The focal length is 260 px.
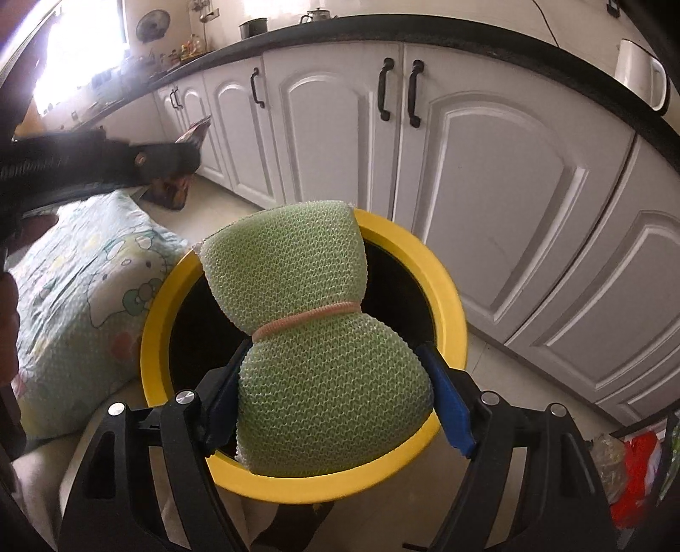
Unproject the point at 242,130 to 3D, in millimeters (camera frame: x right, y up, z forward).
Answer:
(-323, 498, 736)

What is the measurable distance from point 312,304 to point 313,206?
50mm

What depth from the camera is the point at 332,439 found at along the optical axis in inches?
2.90

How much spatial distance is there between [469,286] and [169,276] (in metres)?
0.571

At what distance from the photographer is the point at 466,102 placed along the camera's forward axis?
30.2 cm

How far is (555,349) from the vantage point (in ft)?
1.468

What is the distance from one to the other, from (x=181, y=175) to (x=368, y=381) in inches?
5.05

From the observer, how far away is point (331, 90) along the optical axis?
0.443 meters

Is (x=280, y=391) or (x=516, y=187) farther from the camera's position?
(x=516, y=187)

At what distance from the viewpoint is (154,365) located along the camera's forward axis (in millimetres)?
166

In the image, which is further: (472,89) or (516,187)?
(516,187)

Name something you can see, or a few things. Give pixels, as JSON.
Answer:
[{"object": "green mesh sponge", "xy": [314, 339]}]

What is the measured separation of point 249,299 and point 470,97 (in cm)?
42.1

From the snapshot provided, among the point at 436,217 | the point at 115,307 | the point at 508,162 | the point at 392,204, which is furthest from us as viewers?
the point at 392,204

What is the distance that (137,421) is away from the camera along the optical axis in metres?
0.056

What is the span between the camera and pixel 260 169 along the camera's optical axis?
2.684ft

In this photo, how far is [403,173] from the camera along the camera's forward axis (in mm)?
483

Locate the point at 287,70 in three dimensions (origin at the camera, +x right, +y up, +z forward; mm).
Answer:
(-120, 492, 462)
